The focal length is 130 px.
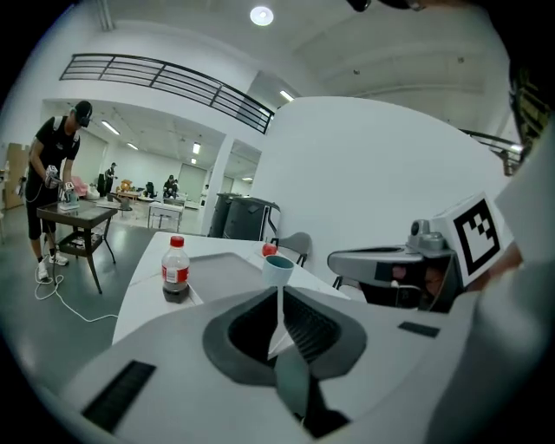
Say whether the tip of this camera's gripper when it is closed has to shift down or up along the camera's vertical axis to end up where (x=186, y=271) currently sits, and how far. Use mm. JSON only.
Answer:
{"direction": "down", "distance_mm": 53}

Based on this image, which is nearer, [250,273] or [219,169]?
[250,273]

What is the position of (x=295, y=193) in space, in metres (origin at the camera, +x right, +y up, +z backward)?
(0.263, 0.452, -2.001)

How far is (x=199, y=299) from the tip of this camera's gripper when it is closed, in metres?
0.260

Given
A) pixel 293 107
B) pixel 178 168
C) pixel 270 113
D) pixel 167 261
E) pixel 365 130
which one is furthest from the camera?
pixel 178 168

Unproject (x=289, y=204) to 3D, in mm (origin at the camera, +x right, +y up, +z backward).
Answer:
(172, 295, -2058)

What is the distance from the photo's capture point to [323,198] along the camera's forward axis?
5.330 feet

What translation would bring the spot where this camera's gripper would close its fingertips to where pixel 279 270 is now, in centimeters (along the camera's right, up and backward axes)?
(-0.5, -5.7, -18.6)

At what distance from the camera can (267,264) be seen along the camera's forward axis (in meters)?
0.303

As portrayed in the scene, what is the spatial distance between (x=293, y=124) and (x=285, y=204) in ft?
5.755

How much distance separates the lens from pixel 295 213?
6.343 feet

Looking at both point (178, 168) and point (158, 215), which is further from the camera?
point (178, 168)

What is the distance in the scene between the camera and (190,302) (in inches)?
10.02

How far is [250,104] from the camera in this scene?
8.852ft

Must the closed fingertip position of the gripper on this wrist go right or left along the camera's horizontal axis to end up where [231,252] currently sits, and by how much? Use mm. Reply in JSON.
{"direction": "left", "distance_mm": 215}

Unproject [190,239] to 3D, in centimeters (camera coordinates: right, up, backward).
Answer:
(-45.9, -8.9, -60.7)

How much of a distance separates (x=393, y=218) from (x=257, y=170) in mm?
2865

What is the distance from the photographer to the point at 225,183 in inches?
186.62

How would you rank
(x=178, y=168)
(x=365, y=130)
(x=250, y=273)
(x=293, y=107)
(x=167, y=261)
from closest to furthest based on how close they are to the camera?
(x=167, y=261) → (x=250, y=273) → (x=365, y=130) → (x=293, y=107) → (x=178, y=168)

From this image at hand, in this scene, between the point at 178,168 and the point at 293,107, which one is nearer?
the point at 293,107

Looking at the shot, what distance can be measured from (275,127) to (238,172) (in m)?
2.422

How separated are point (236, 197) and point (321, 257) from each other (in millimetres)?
1332

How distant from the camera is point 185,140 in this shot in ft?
10.628

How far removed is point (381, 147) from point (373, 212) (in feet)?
2.489

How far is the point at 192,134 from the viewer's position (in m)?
2.928

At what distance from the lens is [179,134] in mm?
2914

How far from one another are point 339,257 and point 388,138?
1.785 meters
